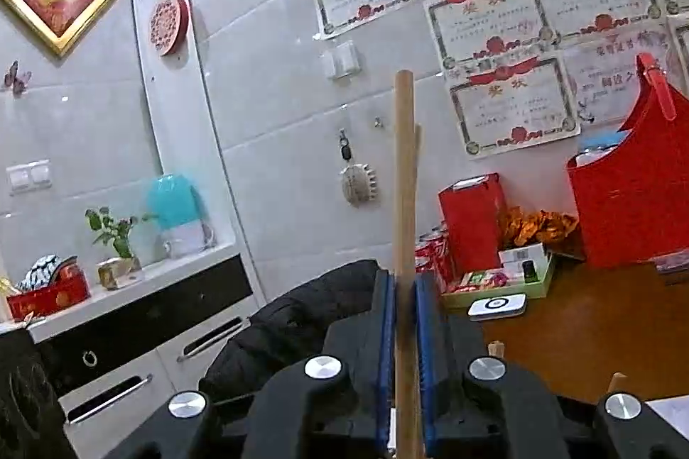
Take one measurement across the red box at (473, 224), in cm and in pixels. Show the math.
Real span ~ 11.1 cm
Opposite edges: (448, 230), (499, 219)
Apparent span = sqrt((499 - 448)**2 + (230 - 219)**2) = 52 px
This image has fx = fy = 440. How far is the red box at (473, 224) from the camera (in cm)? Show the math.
Distance from the camera = focal length * real span / apparent span = 440 * 11.1 / 52 = 93.9 cm
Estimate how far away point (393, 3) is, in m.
1.053
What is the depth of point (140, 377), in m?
0.946
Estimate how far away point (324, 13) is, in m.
1.141
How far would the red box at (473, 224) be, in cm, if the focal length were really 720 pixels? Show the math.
Distance from the camera = focal length * real span / apparent span = 720 * 11.1 / 52 = 153.7 cm
